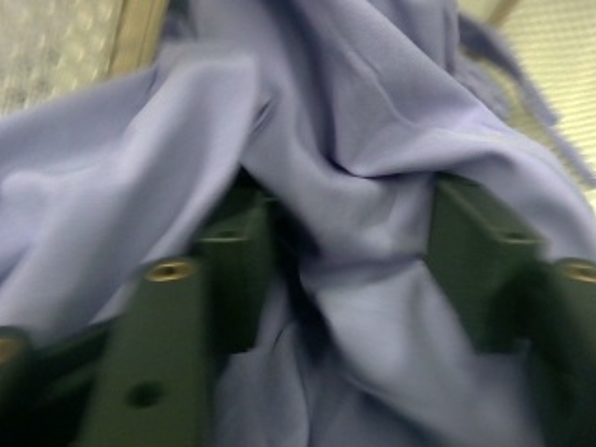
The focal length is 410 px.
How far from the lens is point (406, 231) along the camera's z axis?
0.295 ft

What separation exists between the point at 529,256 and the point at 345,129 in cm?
4.5

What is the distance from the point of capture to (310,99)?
0.090 metres

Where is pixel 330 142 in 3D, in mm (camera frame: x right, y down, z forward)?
(7, -18, 91)

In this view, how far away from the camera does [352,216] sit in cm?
8.8

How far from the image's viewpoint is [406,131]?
89mm

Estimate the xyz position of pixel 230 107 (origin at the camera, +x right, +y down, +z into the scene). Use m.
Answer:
(-0.014, -0.024, 0.086)

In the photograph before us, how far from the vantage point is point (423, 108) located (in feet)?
0.300

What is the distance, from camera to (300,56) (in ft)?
0.299

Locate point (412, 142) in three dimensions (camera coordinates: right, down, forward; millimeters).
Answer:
(26, -18, 89)

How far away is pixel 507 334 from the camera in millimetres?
67

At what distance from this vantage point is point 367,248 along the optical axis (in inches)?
3.47

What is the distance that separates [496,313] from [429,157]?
0.036 m

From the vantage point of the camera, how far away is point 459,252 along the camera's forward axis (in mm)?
77
